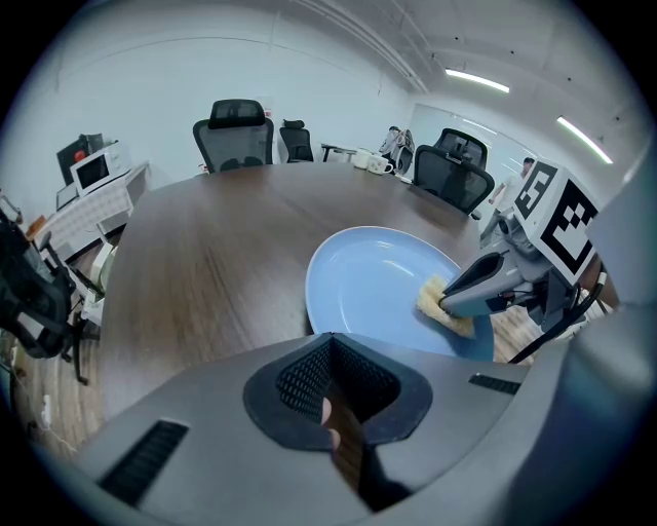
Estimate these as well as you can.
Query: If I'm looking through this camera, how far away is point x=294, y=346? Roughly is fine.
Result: About 9 cm
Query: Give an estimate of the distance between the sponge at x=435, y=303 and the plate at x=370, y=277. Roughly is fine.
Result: About 9 cm
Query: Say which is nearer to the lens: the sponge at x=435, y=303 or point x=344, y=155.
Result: The sponge at x=435, y=303
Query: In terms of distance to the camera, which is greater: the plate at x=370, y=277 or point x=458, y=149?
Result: Point x=458, y=149
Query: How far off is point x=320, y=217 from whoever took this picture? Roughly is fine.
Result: About 32 cm
